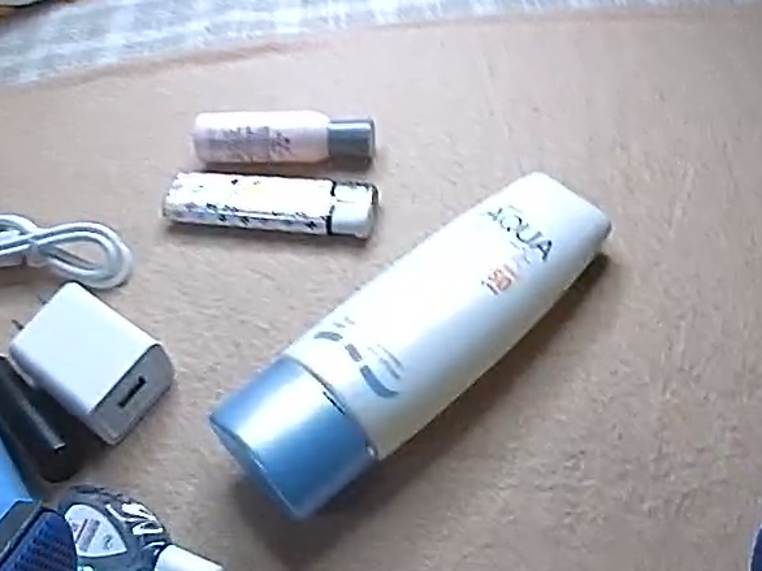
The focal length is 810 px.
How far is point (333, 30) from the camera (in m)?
0.37
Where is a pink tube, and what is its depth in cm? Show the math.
Position in the image: (284, 141)
Endpoints: (193, 143), (375, 143)
Size in the image = 375 − 193 = 182 px
Real size ≈ 7.3 cm
Distance = focal length × real size ÷ size in the image = 810 × 7.3 ÷ 182 = 32.5 cm
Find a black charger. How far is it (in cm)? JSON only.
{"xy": [30, 415], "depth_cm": 24.1}
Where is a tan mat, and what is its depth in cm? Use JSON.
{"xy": [734, 285], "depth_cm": 26.4}
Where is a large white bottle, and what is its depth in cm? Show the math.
Position in the image: (420, 337)
Endpoints: (373, 278), (464, 392)
Size in the image = √((464 − 373)² + (392 − 278)²) = 146 px
Real size ≈ 4.4 cm
Distance = focal length × real size ÷ size in the image = 810 × 4.4 ÷ 146 = 24.4 cm
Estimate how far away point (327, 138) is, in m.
0.31
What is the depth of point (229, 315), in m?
0.28
